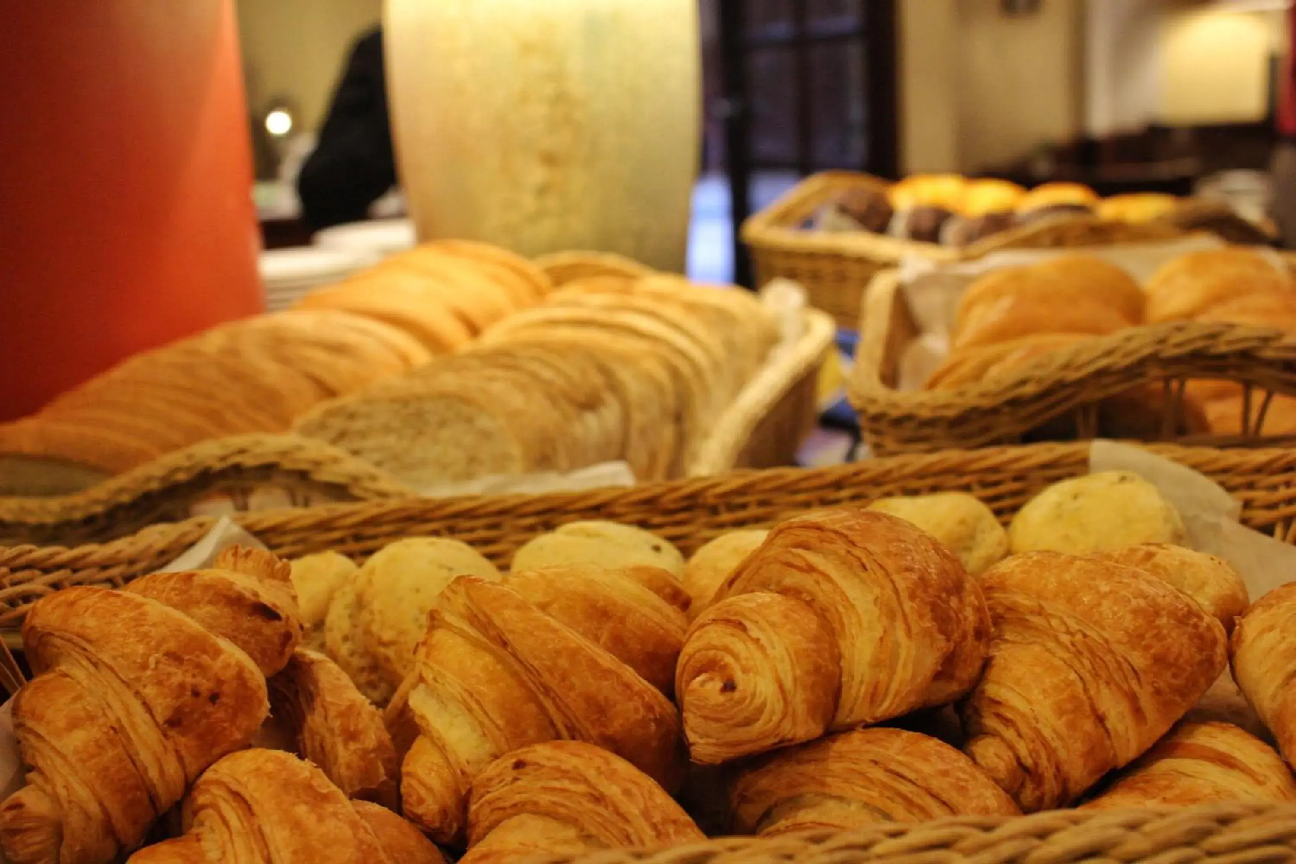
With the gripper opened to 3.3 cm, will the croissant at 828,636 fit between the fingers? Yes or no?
No.
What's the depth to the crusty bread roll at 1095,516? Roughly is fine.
Roughly 69 cm.
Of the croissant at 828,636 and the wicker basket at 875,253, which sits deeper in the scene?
The wicker basket.
